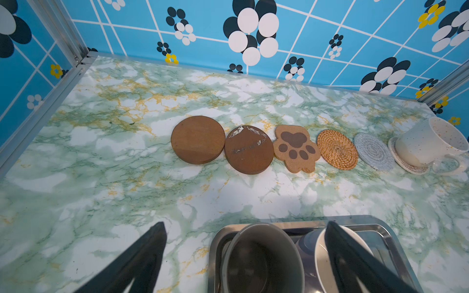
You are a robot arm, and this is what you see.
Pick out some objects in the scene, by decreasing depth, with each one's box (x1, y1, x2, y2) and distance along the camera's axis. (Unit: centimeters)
1. gray woven coaster: [353, 133, 395, 171]; 42.7 cm
2. beige round coaster: [388, 137, 429, 175]; 41.7 cm
3. brown round coaster: [317, 130, 359, 170]; 40.9 cm
4. paw shaped coaster: [273, 125, 321, 173]; 38.7 cm
5. brown round coaster: [225, 126, 274, 175]; 35.2 cm
6. brown round coaster: [171, 116, 225, 164]; 34.1 cm
7. silver metal tray: [208, 215, 423, 293]; 30.9 cm
8. gray cup: [221, 223, 304, 293]; 25.5 cm

